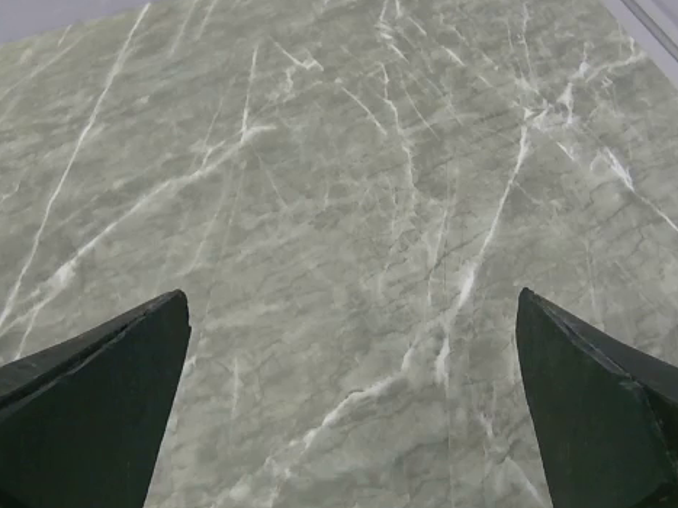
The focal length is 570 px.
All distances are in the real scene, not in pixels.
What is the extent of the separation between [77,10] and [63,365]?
47.9cm

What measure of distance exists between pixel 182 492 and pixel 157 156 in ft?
0.69

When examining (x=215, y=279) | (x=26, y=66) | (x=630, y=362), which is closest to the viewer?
(x=630, y=362)

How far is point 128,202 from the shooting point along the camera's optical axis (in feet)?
1.15

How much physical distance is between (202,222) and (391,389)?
0.15 m

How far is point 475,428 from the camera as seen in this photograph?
235 millimetres

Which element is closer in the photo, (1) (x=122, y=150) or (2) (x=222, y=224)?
(2) (x=222, y=224)

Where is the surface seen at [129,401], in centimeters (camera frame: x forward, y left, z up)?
(11.8, 4.2, -3.0)

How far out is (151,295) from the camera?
1.008 feet

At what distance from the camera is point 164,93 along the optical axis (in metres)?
0.41

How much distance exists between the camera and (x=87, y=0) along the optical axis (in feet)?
1.57

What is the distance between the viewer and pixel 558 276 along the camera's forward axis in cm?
26.6

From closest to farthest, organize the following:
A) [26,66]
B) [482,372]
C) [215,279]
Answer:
[482,372]
[215,279]
[26,66]

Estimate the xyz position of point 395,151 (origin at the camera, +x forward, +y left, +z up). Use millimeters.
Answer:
(332, -33, 60)

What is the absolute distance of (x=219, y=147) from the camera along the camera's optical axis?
1.191 feet

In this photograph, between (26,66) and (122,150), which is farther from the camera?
(26,66)

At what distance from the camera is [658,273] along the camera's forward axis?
10.11 inches

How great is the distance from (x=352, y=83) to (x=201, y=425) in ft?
0.76

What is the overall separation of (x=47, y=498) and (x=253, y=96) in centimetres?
33.0

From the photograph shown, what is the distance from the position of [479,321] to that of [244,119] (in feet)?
0.68

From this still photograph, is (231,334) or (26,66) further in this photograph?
(26,66)

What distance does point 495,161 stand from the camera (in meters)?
0.31

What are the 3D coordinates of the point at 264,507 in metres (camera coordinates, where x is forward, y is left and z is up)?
(0.235, 0.030, -0.103)
